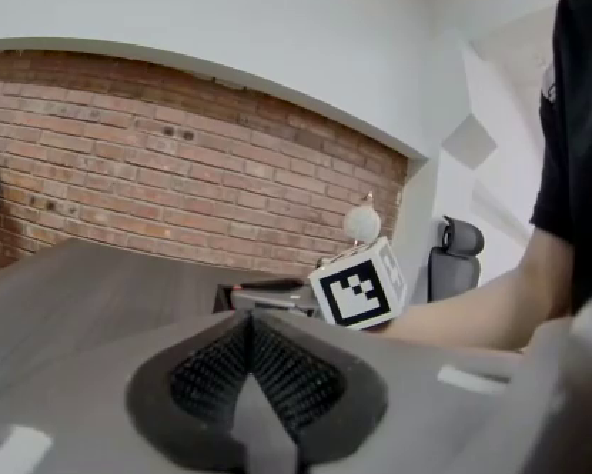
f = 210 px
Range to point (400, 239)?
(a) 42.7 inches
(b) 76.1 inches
a
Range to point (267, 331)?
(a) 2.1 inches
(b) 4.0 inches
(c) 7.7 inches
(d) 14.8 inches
b
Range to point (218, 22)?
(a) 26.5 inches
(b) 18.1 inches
b
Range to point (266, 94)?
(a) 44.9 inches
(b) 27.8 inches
b
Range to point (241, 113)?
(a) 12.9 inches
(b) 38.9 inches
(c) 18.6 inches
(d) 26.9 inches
d
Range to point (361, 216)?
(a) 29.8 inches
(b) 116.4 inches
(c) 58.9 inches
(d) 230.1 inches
a
